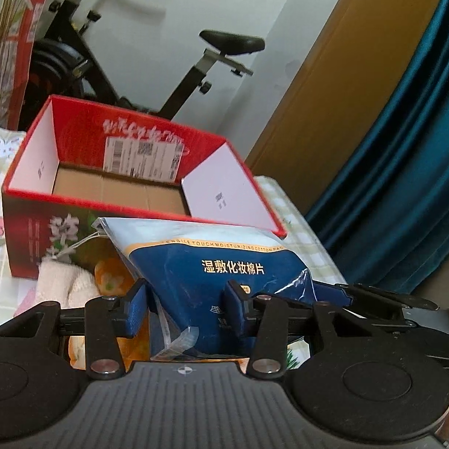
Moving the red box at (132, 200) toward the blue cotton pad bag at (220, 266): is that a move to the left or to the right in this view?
right
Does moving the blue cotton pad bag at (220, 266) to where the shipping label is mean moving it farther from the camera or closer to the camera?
farther
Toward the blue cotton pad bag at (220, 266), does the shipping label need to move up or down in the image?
down
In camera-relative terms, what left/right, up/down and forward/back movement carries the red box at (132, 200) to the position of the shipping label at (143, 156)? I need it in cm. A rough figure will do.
2 centimetres right, 7 centimetres up and 0 centimetres forward
